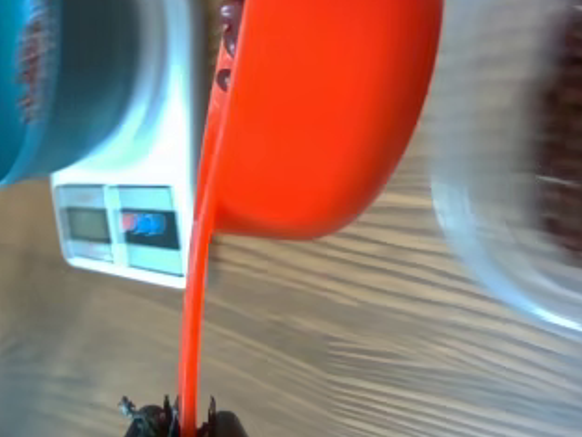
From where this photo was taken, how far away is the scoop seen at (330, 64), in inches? Roughly 3.6 in.
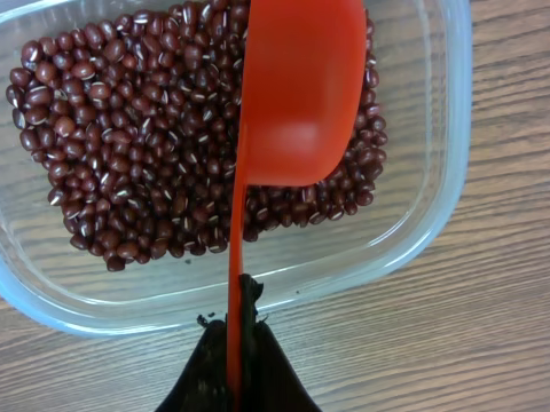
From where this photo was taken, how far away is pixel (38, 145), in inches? Roughly 5.1 in.
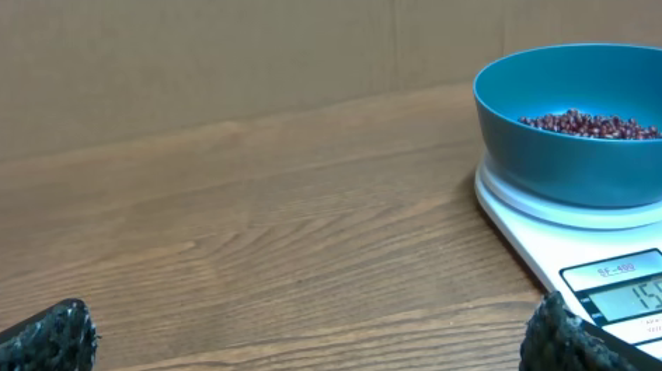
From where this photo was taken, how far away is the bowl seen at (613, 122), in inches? Roughly 14.4 in.
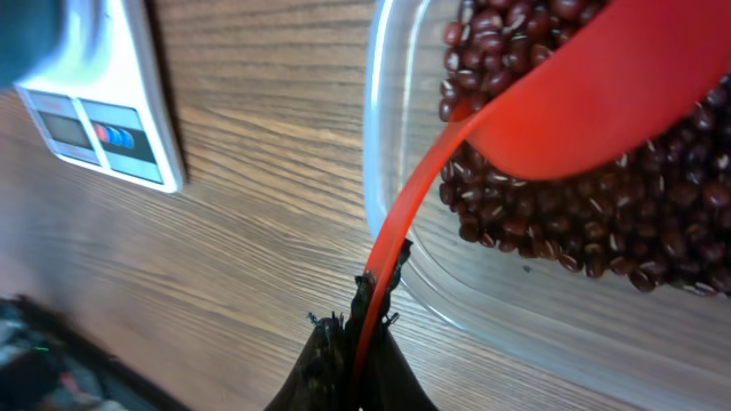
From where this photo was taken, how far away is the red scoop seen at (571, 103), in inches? Roughly 4.1 in.
